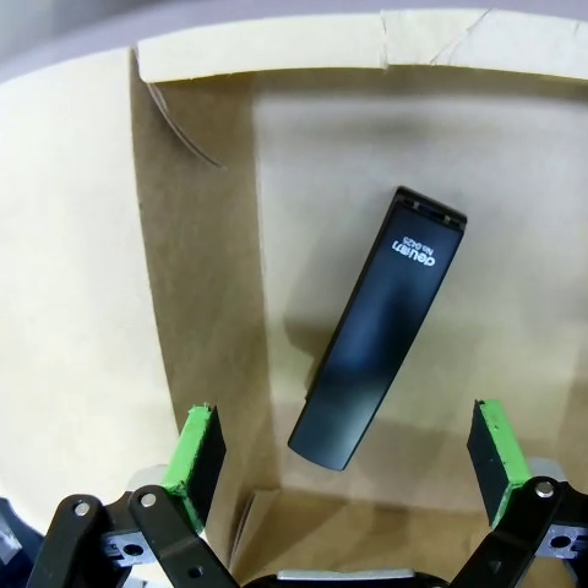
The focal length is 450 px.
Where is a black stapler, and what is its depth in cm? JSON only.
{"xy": [377, 332], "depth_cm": 16.8}
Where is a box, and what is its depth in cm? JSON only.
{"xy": [567, 221], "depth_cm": 17.1}
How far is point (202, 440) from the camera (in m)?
0.126
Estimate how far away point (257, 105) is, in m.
0.186
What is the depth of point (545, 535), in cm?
8.8
